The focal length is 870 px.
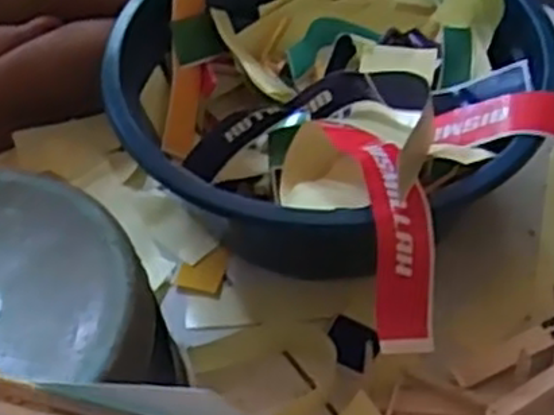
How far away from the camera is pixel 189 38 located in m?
0.768

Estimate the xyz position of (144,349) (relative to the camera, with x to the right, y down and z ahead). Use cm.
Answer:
(-8.2, 8.8, 53.8)

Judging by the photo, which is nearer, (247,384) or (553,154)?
(247,384)

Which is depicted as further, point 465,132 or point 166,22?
point 166,22

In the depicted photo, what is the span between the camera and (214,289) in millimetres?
725

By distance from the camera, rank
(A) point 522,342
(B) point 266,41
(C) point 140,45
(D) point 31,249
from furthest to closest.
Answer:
(B) point 266,41 > (C) point 140,45 > (A) point 522,342 > (D) point 31,249

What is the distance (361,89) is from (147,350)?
28.5cm

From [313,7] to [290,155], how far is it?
0.600 ft

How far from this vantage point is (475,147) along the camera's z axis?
0.644 meters

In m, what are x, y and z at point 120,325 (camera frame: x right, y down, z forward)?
(-0.094, 0.071, 0.521)

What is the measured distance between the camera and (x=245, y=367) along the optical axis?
675mm

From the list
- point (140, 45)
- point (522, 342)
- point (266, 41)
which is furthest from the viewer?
point (266, 41)

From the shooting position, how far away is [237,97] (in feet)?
2.722

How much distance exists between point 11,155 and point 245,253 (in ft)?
0.794

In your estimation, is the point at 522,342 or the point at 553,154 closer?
the point at 522,342

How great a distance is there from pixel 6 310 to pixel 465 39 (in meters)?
0.437

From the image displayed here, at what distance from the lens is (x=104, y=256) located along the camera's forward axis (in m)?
0.549

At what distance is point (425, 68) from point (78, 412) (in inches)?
23.84

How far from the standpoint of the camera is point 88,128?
827 millimetres

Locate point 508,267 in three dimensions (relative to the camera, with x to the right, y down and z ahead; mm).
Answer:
(189, 49, 723)

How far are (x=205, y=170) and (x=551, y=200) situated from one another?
0.985 feet

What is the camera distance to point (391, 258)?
0.576 metres

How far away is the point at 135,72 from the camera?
717 millimetres
